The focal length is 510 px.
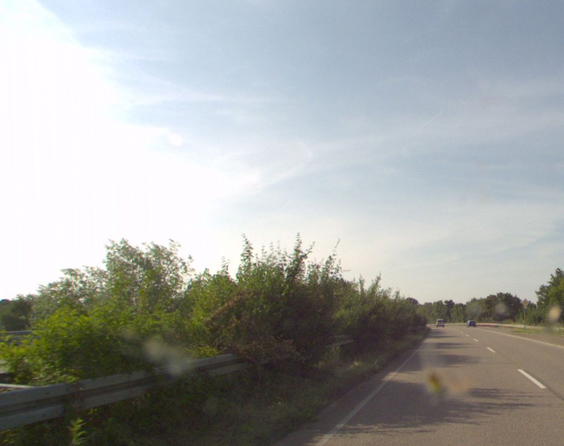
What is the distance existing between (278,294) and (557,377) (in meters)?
6.98

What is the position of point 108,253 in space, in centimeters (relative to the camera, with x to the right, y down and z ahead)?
(-1061, 228, 3873)

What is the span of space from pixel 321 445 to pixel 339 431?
0.69 m

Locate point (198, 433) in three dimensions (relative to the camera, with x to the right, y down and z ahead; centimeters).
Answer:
(-96, 243, 630)

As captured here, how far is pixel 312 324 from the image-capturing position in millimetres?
10098

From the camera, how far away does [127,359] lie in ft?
19.5

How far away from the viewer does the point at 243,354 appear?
860cm

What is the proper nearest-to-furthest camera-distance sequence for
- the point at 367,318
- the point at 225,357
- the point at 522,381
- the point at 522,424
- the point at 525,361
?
1. the point at 522,424
2. the point at 225,357
3. the point at 522,381
4. the point at 525,361
5. the point at 367,318

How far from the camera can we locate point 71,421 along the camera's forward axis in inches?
205

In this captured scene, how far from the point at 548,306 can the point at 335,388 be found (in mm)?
62113

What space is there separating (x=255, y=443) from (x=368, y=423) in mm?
2000

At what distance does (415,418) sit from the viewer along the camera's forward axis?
7244mm

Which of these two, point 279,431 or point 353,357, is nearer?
point 279,431

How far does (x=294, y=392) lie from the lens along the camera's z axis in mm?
9171

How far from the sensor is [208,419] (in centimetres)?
690

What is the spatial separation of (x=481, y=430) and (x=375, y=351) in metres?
13.2

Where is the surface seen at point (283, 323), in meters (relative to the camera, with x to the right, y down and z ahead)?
(0.04, 1.88, 10.16)

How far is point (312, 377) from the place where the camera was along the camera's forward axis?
11.3 meters

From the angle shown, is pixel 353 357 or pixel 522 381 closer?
pixel 522 381

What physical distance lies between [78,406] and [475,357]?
15626mm

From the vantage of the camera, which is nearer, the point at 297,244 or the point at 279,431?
the point at 279,431

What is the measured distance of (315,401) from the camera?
27.2ft

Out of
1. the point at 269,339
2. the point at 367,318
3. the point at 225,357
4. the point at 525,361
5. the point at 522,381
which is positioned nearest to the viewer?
the point at 225,357
